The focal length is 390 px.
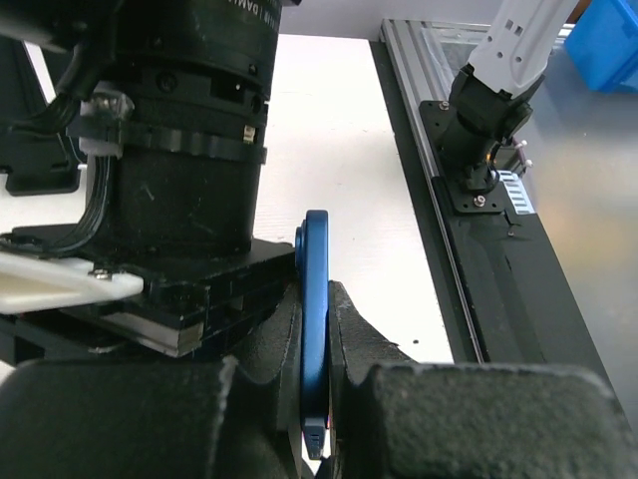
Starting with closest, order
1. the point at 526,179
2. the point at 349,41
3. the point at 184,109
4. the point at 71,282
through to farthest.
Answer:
the point at 71,282, the point at 184,109, the point at 526,179, the point at 349,41

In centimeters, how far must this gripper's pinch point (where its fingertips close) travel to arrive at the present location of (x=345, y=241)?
30.8

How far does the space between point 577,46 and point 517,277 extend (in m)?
0.506

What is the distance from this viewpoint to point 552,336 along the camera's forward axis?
1.417 feet

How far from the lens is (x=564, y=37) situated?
72.1 centimetres

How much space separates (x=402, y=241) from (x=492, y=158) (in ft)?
0.618

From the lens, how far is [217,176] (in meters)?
0.121

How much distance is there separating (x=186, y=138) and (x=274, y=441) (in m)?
0.086

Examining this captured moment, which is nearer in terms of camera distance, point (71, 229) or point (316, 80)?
point (71, 229)

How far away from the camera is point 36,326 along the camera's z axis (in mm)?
103

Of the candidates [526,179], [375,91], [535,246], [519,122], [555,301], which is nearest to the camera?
[519,122]

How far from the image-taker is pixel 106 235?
0.386ft

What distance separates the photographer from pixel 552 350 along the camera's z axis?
424mm

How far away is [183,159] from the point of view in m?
0.115

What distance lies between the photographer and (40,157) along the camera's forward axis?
401 millimetres

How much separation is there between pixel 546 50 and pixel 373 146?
227mm

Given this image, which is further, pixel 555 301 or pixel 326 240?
pixel 555 301

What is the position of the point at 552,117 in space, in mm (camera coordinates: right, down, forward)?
(371, -206, 621)

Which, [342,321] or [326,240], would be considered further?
[326,240]

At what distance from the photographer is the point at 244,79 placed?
0.118 m

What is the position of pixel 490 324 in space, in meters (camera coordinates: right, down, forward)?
(0.187, 0.087, 0.429)

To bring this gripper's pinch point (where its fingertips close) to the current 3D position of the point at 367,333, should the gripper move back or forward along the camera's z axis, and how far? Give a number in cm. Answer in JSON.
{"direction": "back", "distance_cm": 5.6}

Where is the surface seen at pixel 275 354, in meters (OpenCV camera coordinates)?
(-0.009, 0.023, 0.081)

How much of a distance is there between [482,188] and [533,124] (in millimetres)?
195

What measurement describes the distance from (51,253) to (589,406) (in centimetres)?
11.8

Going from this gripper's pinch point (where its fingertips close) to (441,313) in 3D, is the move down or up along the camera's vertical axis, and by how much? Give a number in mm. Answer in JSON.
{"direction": "down", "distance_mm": 58}

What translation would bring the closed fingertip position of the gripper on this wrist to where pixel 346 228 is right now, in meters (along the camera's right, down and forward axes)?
(0.031, -0.038, 0.316)
